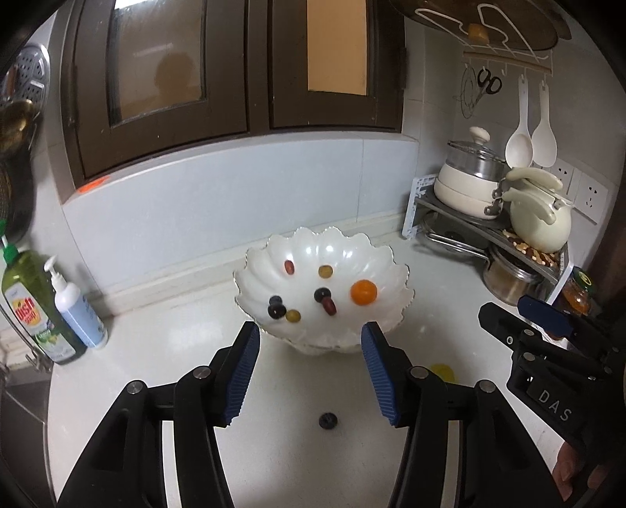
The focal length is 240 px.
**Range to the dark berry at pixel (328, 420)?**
24.3 centimeters.

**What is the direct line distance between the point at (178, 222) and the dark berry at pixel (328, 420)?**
37.9 centimeters.

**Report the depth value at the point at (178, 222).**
36.8 centimeters.

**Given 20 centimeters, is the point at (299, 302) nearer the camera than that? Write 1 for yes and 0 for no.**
0

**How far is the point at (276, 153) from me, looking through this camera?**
38.4 centimeters.

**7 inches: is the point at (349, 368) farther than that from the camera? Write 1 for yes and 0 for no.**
1

